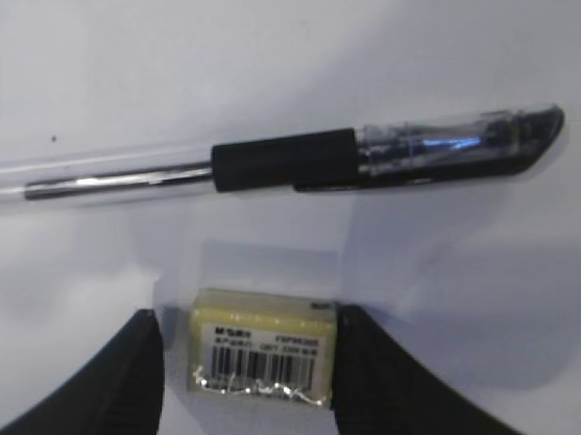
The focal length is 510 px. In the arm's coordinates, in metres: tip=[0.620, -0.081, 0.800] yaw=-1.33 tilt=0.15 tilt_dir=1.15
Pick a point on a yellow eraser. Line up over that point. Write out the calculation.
Yellow eraser: pixel (263, 348)
Going straight down, the gripper lands at: (243, 322)
Error right in the picture ≈ 0.006 m
Error up in the picture ≈ 0.003 m
Picture right, in the arm's axes = (cos(yaw), sin(yaw)) = (cos(-1.33), sin(-1.33)) = (0.238, -0.971)
Picture up, in the arm's axes = (-sin(yaw), cos(yaw)) = (0.971, 0.238)
Move = error right × picture right + error up × picture up = 0.006 × (0.238, -0.971) + 0.003 × (0.971, 0.238) = (0.004, -0.005) m
Target = tip + move = (0.620, -0.081) + (0.004, -0.005) = (0.624, -0.086) m
Distance to move = √(0.004² + (-0.005)²) = 0.006 m
Lined up before moving (within 0.02 m)? 0.006 < 0.02, so yes
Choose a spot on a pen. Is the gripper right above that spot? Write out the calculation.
Pen: pixel (279, 164)
Going straight down, the gripper lands at: (243, 322)
Error right in the picture ≈ 0.008 m
Error up in the picture ≈ 0.040 m
Picture right, in the arm's axes = (cos(yaw), sin(yaw)) = (cos(-1.33), sin(-1.33)) = (0.238, -0.971)
Picture up, in the arm's axes = (-sin(yaw), cos(yaw)) = (0.971, 0.238)
Move = error right × picture right + error up × picture up = 0.008 × (0.238, -0.971) + 0.040 × (0.971, 0.238) = (0.041, 0.002) m
Target = tip + move = (0.620, -0.081) + (0.041, 0.002) = (0.661, -0.079) m
Distance to move = √(0.041² + 0.002²) = 0.041 m
Lined up (within 0.02 m)? 0.041 ≥ 0.02, so no
